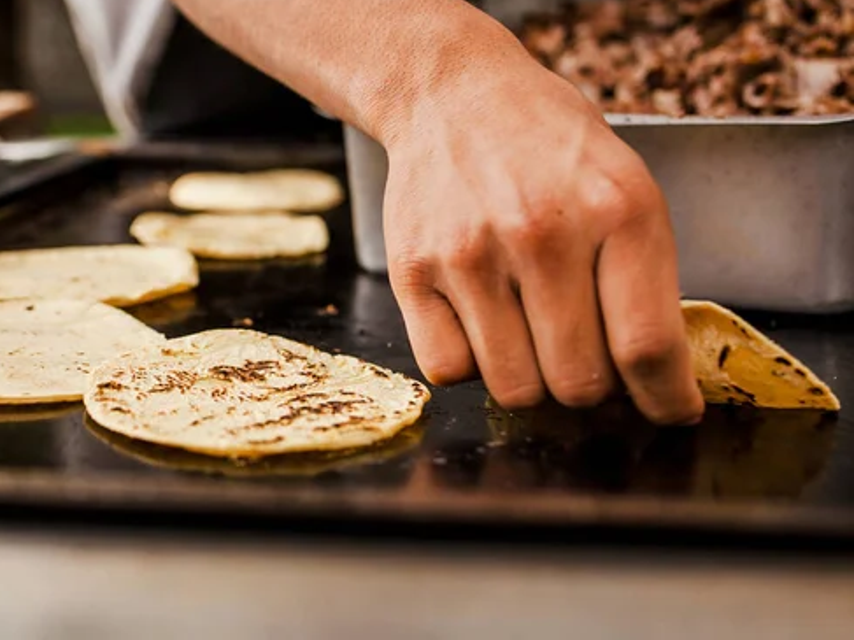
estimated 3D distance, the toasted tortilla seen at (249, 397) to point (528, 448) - 12.4 cm.
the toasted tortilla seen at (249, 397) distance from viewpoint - 75.9 cm.
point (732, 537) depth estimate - 60.5 cm.
